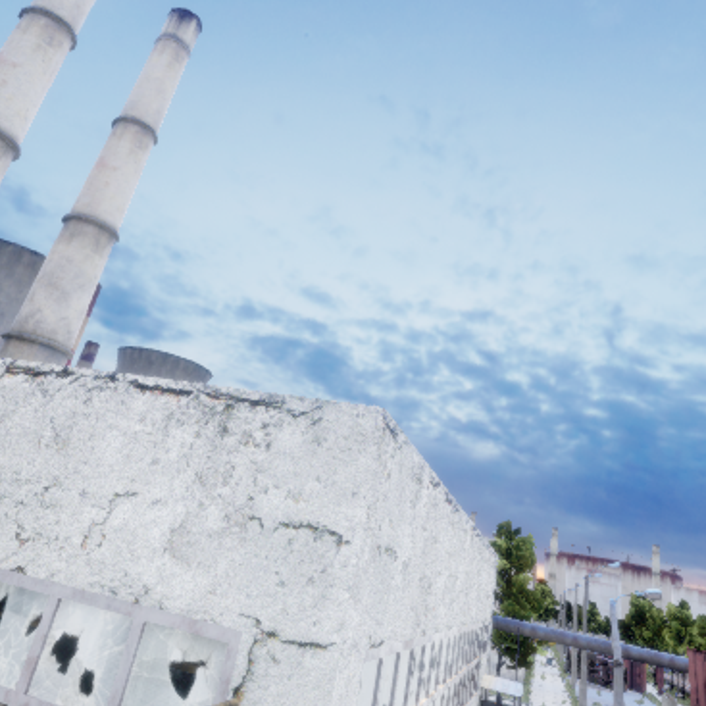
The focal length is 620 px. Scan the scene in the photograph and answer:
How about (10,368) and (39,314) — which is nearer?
(10,368)

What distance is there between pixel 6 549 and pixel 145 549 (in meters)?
2.10

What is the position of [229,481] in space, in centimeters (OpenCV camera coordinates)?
(-160, 161, 847)

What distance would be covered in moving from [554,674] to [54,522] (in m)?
77.9

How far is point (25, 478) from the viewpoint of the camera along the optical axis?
9.30m

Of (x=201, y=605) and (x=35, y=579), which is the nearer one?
(x=201, y=605)

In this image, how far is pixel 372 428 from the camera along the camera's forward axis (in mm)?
8206

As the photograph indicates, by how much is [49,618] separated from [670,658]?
2944 centimetres

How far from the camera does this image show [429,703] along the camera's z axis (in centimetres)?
1440

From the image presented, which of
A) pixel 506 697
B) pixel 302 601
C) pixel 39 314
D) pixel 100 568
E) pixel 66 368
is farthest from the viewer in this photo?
pixel 506 697

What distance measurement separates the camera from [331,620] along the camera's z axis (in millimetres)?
7575

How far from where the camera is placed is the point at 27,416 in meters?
9.68

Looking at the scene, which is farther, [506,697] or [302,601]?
[506,697]

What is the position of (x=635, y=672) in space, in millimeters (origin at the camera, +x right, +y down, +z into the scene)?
(32077, 35227, 75387)

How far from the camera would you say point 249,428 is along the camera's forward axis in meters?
8.66

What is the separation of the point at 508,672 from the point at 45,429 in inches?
1948

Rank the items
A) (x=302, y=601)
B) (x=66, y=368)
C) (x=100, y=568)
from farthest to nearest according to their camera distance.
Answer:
1. (x=66, y=368)
2. (x=100, y=568)
3. (x=302, y=601)

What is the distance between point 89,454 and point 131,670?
2782 millimetres

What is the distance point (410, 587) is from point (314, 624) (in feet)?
12.4

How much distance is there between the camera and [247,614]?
7.85 meters

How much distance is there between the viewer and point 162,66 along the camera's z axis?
32.5 metres

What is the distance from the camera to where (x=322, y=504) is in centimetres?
805

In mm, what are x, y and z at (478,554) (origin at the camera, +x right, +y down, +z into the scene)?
(4261, 6617, 22068)
